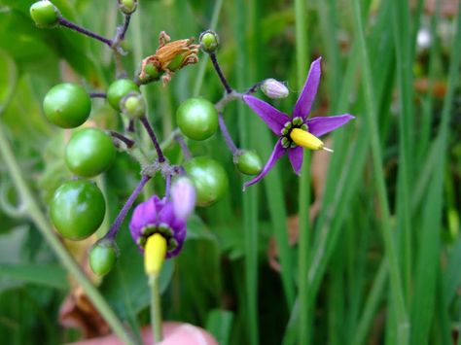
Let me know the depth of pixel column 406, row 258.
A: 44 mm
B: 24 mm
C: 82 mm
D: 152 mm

D: 152 mm

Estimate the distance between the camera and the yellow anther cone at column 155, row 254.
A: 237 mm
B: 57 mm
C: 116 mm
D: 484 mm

C: 116 mm

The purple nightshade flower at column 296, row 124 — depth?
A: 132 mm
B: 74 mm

A: 132 mm

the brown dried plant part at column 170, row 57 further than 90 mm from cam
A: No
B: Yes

B: Yes

